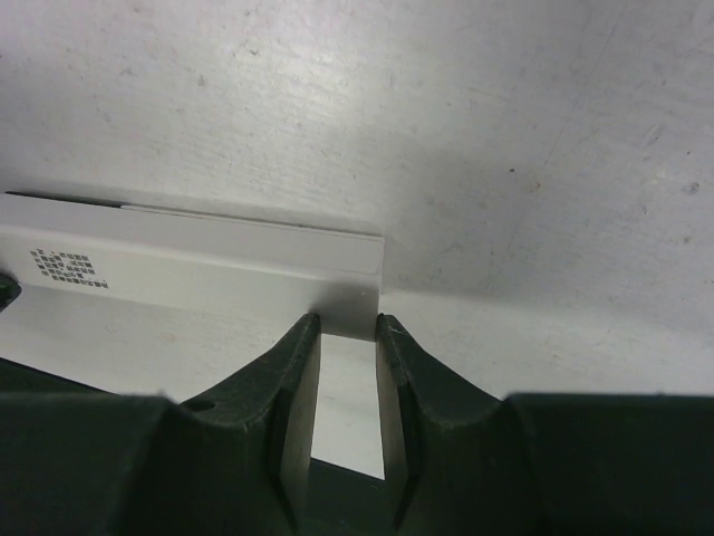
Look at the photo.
(1) Which is closest to the camera between point column 325, row 289 and point column 41, row 382?
A: point column 325, row 289
B: point column 41, row 382
Solution: A
(2) Which sits further from the lens, point column 85, row 384 or point column 238, row 188?
A: point column 238, row 188
B: point column 85, row 384
Solution: B
(3) Find the distance between point column 430, row 449 and the camera.
A: 1.9 inches
B: 1.1 inches
Solution: A
(4) distance from camera to point column 413, row 333?
A: 7.0 inches
B: 3.5 inches
C: 1.7 inches
D: 14.1 inches
Solution: A
